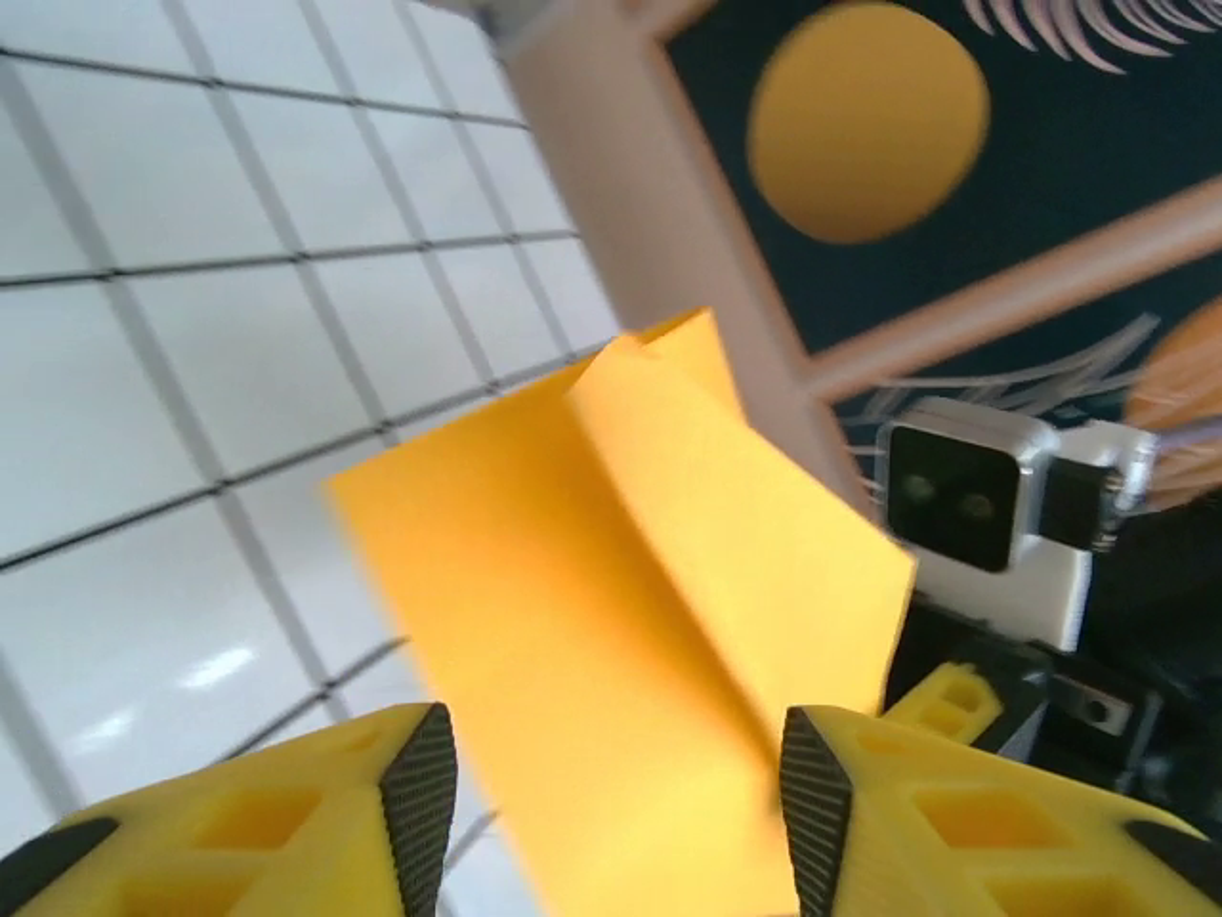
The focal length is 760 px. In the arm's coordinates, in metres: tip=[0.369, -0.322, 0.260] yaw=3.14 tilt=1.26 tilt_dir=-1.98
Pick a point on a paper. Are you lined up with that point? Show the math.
Paper: pixel (621, 583)
Where the gripper would land, going straight down: left of the picture
Error right in the picture ≈ 0.027 m
Error up in the picture ≈ 0.037 m
Picture right, in the arm's axes = (cos(yaw), sin(yaw)) = (cos(3.14), sin(3.14)) = (-1.000, 0.002)
Picture up, in the arm's axes = (-sin(yaw), cos(yaw)) = (-0.002, -1.000)
Move = error right × picture right + error up × picture up = 0.027 × (-1.000, 0.002) + 0.037 × (-0.002, -1.000) = (-0.027, -0.037) m
Goal = tip + move = (0.369, -0.322) + (-0.027, -0.037) = (0.342, -0.359) m
Length of the move = √((-0.027)² + (-0.037)²) = 0.046 m
Lined up (within 0.02 m)? 0.046 ≥ 0.02, so no
